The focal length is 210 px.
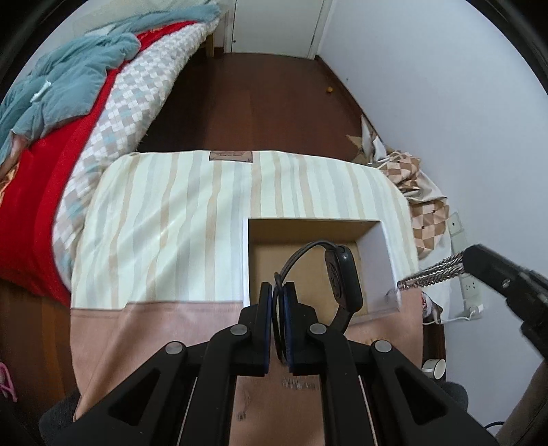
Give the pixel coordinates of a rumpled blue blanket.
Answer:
(65, 71)

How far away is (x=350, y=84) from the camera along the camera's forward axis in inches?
48.30

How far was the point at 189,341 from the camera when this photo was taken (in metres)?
0.218

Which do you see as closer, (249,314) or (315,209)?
(249,314)

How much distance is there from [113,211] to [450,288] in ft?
3.482

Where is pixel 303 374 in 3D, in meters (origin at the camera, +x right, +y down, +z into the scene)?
(0.011, 0.053, 0.066)

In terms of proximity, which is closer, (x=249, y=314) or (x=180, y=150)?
(x=249, y=314)

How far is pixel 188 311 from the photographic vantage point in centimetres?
23.2

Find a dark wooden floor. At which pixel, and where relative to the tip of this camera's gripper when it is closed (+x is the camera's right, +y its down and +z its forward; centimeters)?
[267,102], offset (-5.0, -84.3, 100.3)

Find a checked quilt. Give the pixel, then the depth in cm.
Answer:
(136, 92), 37.2 cm

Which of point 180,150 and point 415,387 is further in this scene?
point 180,150

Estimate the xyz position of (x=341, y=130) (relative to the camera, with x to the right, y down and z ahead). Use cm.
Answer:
(40.8, -62.9, 114.0)

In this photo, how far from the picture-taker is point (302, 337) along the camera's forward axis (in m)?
0.075

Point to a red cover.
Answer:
(37,191)

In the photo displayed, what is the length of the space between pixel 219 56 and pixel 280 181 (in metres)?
1.973

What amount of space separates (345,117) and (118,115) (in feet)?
4.318

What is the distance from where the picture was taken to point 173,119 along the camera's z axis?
96.4cm

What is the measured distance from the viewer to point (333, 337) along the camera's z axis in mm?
72

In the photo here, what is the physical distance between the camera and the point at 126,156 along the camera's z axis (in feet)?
0.975

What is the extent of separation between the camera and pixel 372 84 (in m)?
0.982

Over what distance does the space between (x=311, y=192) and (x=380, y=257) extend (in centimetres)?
15.3
